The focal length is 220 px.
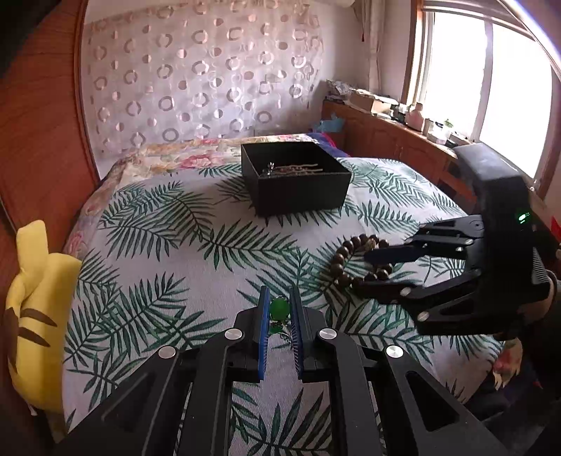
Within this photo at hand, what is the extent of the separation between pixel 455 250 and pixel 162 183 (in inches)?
16.44

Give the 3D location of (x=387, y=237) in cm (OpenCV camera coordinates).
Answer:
(14.3, -0.2, 26.4)

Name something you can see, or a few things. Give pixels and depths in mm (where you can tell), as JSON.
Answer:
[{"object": "green pendant", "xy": [279, 308], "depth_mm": 120}, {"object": "black open box", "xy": [298, 175]}, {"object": "yellow plush toy", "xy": [35, 308]}, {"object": "patterned curtain", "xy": [196, 78], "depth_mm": 1422}, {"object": "bracelet", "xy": [354, 259]}, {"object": "cluttered wooden cabinet", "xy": [393, 136], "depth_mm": 1344}]

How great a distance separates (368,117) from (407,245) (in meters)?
1.798

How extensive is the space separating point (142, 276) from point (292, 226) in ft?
0.606

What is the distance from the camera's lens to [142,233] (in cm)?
23.8

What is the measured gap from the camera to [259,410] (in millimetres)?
118

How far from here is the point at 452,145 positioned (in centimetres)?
110.9

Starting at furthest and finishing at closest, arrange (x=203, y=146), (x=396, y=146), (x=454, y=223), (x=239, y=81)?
(x=239, y=81)
(x=396, y=146)
(x=203, y=146)
(x=454, y=223)

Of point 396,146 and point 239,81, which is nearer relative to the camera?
point 396,146

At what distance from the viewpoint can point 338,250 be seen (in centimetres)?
22.6

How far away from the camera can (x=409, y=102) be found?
1454 millimetres

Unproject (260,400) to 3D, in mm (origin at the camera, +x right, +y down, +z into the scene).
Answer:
(-14, 117, 124)

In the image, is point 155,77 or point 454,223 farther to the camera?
point 155,77

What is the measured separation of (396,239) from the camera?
262 millimetres

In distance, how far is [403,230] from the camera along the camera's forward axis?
27.9 centimetres

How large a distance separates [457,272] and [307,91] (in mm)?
2252

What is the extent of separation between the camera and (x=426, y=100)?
1381 millimetres
